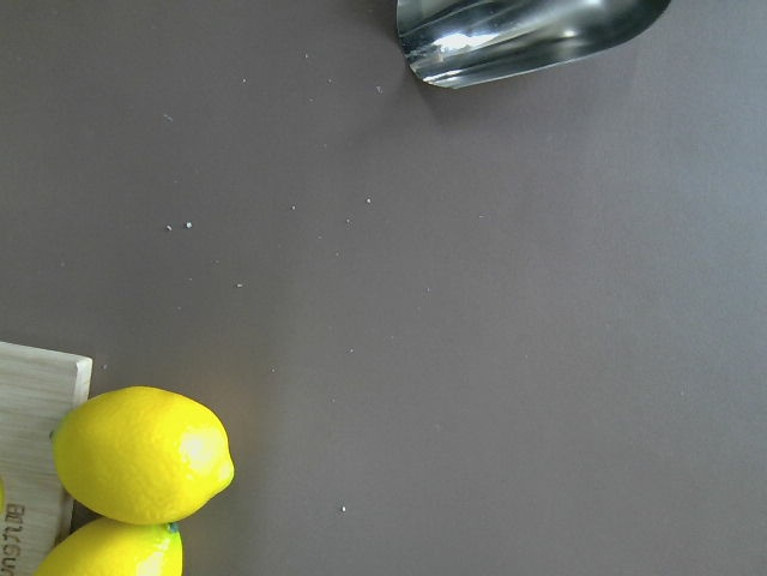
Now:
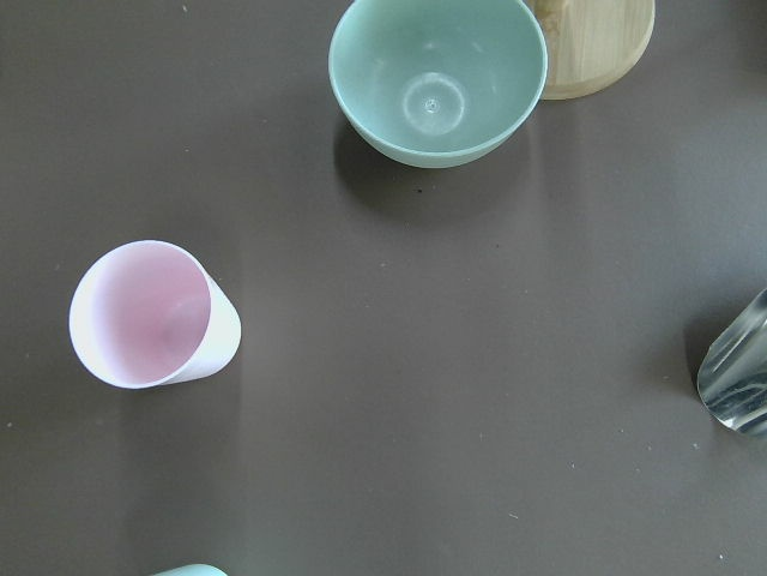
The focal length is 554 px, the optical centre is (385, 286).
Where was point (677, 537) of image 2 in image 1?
[331, 172]
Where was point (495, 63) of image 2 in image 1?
out of view
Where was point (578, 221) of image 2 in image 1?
out of view
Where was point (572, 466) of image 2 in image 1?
[243, 81]
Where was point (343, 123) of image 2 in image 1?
out of view
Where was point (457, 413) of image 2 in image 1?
out of view
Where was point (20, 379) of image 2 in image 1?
out of view
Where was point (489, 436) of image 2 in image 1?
[163, 31]
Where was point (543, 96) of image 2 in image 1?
out of view
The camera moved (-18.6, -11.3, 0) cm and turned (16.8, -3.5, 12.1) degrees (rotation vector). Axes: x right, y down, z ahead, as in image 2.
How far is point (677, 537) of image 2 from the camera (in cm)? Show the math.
Match in image 1: (331, 172)
Lens distortion: small
Corrected for the turn = (331, 172) rotated by (-16.8, 3.5, -12.1) degrees = (360, 345)
Shift in x = 360 - 677 = -317 px
Pixels from centre = 360 - 385 = -25 px
Depth = (focal length · move right - pixels from centre · move ahead) / shift = (554 · (-18.6) - (-25) · 0) / (-317) = (-10304.4 - 0) / (-317) = -10304.4 / (-317) = 32.5 cm
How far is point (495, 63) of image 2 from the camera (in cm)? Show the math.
Match in image 1: out of view, so can't triangulate
Depth by eye ≈ 36.9 cm
